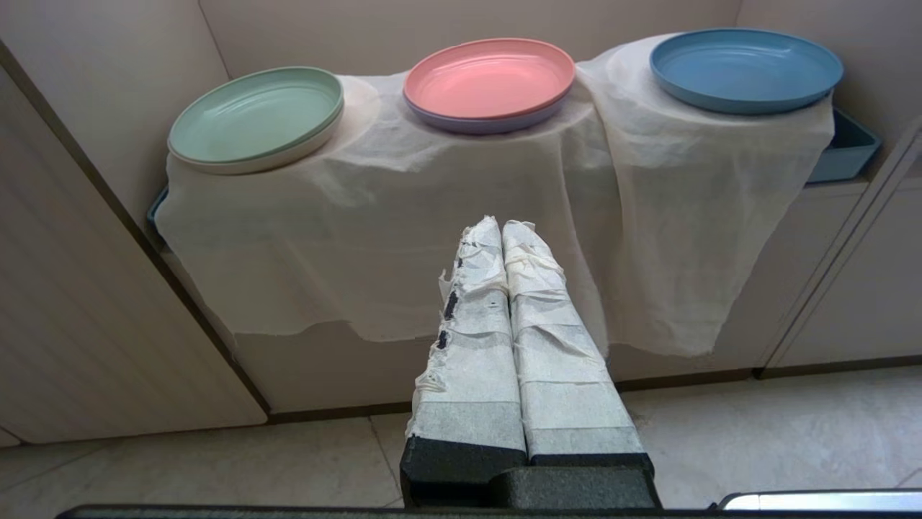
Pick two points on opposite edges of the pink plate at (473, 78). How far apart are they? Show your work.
Actual size ≈ 20.2 cm
Edges: (406, 78), (573, 78)
Size in pixels = 573 - 406 = 167 px
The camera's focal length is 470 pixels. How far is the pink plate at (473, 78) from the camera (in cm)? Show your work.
Depth = focal length · actual size / size in pixels = 470 · 20.2 / 167 = 56.9 cm
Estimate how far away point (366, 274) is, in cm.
53.5
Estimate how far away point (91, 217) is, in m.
0.472
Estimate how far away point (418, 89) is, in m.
0.569
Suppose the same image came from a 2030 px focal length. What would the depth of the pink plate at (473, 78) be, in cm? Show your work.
Depth = focal length · actual size / size in pixels = 2030 · 20.2 / 167 = 245.5 cm
